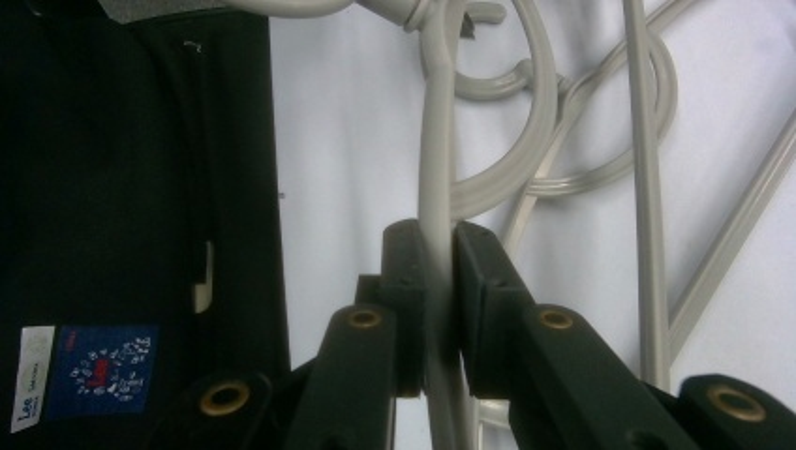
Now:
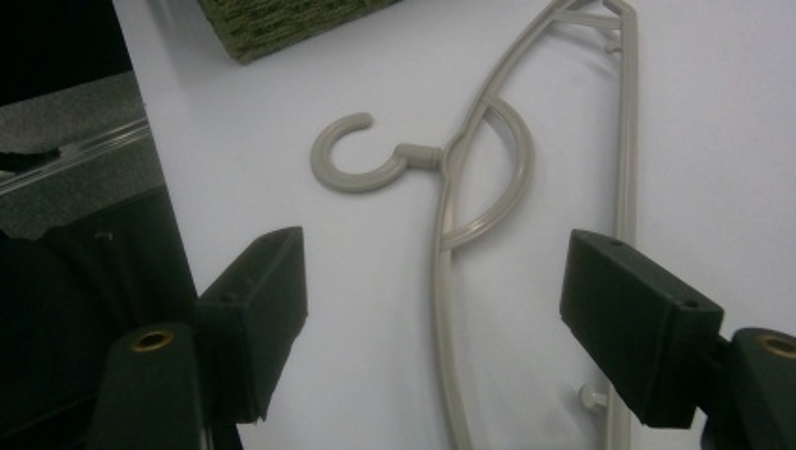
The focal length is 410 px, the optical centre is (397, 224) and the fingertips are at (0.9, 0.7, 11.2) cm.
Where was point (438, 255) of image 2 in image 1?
[523, 197]
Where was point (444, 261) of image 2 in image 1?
[526, 205]
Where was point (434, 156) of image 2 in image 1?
[560, 86]
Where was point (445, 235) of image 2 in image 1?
[537, 180]
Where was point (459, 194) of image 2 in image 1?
[569, 138]
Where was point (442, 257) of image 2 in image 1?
[526, 200]
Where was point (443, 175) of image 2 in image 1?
[562, 111]
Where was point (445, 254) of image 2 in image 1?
[530, 198]
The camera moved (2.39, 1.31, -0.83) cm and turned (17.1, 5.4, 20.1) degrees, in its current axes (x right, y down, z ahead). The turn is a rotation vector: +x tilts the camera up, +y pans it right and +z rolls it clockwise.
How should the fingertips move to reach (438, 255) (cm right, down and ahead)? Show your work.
Same point in image 1: (523, 197)
Lens distortion: small
With the camera's turn undone = (523, 197) rotated by (-17.1, -5.4, -20.1) degrees = (488, 283)
Disparity in x = 488 - 438 = 50 px
Pixels from centre = 488 - 397 = 91 px
Depth = (focal length × move right - pixels from centre × move ahead) / disparity = (410 × 2.39 - 91 × (-0.83)) / 50 = (979.9 - (-75.53)) / 50 = 1055.43 / 50 = 21.1 cm
Right of the camera = (x - centre x) × depth / focal length = (438 - 397) × 21.1 / 410 = 2.1 cm
Down from the camera = (y - centre y) × depth / focal length = (255 - 224) × 21.1 / 410 = 1.6 cm
Offset = (right, down, depth) - fingertips = (2.1, 1.6, 21.1) - (0.9, 0.7, 11.2) = (1.2, 0.9, 9.9) cm
Between the fingers? no
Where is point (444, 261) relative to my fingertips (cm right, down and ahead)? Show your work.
Same point in image 1: (526, 205)
Lens distortion: small
With the camera's turn undone = (526, 205) rotated by (-17.1, -5.4, -20.1) degrees = (494, 289)
Disparity in x = 494 - 444 = 50 px
Pixels from centre = 494 - 397 = 97 px
Depth = (focal length × move right - pixels from centre × move ahead) / disparity = (410 × 2.39 - 97 × (-0.83)) / 50 = (979.9 - (-80.51)) / 50 = 1060.41 / 50 = 21.2 cm
Right of the camera = (x - centre x) × depth / focal length = (444 - 397) × 21.2 / 410 = 2.4 cm
Down from the camera = (y - centre y) × depth / focal length = (261 - 224) × 21.2 / 410 = 1.9 cm
Offset = (right, down, depth) - fingertips = (2.4, 1.9, 21.2) - (0.9, 0.7, 11.2) = (1.5, 1.2, 10.0) cm
Between the fingers? no
